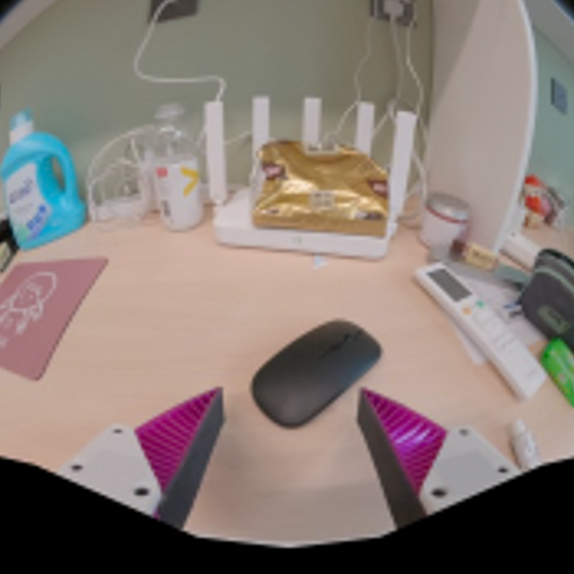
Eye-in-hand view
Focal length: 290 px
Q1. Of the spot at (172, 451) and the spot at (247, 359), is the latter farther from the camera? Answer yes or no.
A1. yes

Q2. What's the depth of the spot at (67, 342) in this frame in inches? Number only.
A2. 9.1

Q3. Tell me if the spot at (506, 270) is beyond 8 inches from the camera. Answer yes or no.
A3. yes

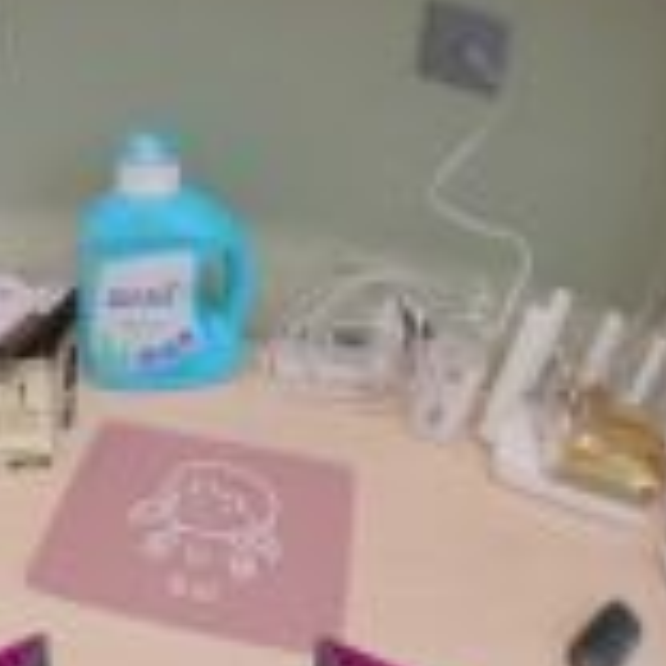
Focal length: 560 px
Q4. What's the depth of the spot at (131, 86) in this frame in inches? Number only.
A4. 21.2

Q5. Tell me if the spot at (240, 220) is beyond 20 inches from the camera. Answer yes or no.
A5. yes

